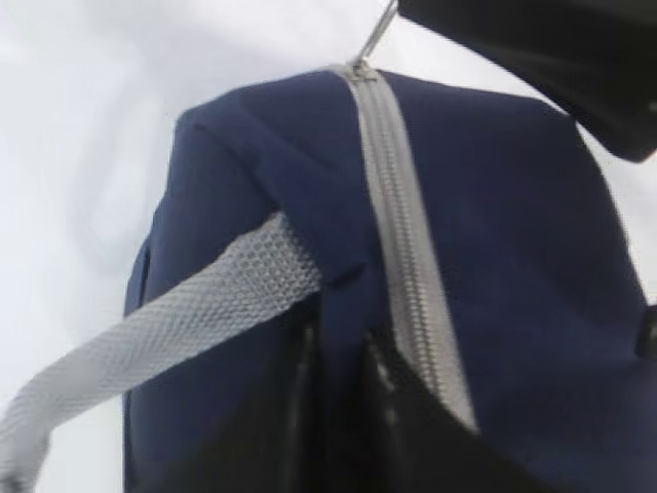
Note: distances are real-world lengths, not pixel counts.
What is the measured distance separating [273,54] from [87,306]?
197 mm

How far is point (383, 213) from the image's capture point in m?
0.126

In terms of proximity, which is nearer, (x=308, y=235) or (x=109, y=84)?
(x=308, y=235)

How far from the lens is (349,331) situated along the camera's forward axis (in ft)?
0.355

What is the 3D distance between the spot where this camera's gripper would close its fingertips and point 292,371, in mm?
29

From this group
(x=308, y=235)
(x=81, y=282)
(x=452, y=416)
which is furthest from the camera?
(x=81, y=282)

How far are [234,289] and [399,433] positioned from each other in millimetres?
55

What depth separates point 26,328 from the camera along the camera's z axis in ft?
0.869

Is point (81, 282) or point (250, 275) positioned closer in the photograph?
point (250, 275)

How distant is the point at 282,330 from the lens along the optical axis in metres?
0.117

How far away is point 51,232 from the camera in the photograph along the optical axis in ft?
0.911

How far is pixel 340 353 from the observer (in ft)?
0.346

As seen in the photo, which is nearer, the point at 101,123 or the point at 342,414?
the point at 342,414

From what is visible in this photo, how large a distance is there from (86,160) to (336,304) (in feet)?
0.781

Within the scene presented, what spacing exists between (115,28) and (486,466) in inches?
13.39

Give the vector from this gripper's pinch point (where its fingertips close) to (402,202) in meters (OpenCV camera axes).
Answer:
(0.017, -0.039, 0.008)

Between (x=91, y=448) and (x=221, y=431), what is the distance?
220mm

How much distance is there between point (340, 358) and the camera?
4.13 inches

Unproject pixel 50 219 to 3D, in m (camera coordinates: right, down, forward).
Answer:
(-0.152, -0.006, 0.280)

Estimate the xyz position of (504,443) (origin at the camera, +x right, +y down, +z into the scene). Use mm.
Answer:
(46, 55, 132)

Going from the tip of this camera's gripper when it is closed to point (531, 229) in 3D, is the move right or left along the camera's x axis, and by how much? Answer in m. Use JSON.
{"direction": "right", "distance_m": 0.062}

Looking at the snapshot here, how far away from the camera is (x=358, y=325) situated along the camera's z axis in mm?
110

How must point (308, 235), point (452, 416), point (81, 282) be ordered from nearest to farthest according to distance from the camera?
point (452, 416) → point (308, 235) → point (81, 282)

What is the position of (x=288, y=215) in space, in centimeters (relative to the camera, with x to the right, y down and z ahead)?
(-0.9, -0.3, 11.7)

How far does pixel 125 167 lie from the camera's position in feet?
0.969

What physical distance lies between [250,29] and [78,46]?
10.8 centimetres

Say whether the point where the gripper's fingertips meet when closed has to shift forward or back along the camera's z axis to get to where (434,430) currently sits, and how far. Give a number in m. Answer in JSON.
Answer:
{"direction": "back", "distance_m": 0.045}
